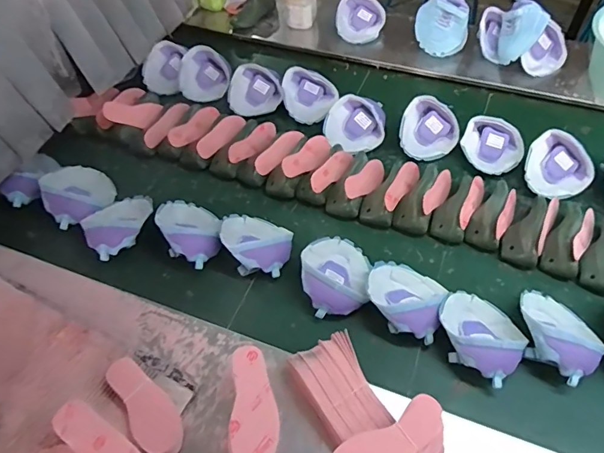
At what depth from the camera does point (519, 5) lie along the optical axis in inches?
40.82

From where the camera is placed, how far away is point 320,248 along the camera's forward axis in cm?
79.3

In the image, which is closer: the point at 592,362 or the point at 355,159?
the point at 592,362

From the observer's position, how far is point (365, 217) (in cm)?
86.0

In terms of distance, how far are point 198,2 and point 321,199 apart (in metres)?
0.815

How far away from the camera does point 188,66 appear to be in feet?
3.672

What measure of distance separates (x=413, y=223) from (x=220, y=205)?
38.9 cm

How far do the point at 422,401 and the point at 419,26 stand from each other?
924 mm

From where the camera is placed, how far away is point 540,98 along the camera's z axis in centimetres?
105.6

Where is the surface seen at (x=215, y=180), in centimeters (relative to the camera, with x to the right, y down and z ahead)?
(-18.0, -9.7, 95.3)

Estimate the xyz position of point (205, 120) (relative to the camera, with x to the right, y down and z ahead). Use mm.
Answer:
(-216, -239, 1030)

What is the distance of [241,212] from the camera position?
0.912 metres

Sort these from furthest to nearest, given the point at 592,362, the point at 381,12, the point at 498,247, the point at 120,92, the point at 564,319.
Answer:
1. the point at 381,12
2. the point at 120,92
3. the point at 498,247
4. the point at 564,319
5. the point at 592,362

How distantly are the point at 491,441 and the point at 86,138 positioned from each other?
0.982 m

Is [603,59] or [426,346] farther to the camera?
[603,59]

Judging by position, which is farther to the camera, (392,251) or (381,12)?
(381,12)

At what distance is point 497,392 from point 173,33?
111.8cm

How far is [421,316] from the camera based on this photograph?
2.252ft

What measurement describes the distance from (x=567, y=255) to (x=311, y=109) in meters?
0.621

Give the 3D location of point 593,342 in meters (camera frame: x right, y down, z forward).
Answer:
(0.442, 0.176, 0.656)

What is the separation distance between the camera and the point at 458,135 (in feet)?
3.155

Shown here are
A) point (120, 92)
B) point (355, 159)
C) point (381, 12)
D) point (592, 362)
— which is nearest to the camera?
point (592, 362)

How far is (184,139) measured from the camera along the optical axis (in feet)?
3.209
